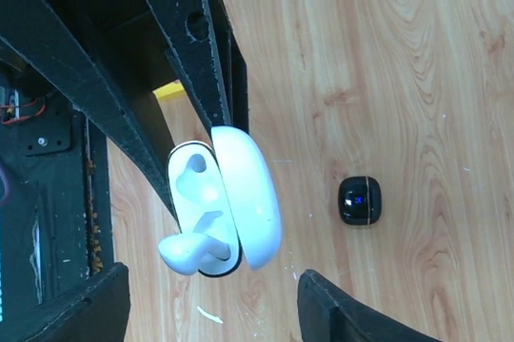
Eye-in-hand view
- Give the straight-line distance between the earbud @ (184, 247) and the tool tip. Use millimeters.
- Looks like 18 millimeters.
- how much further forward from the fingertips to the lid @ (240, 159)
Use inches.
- 0.9 inches ahead.
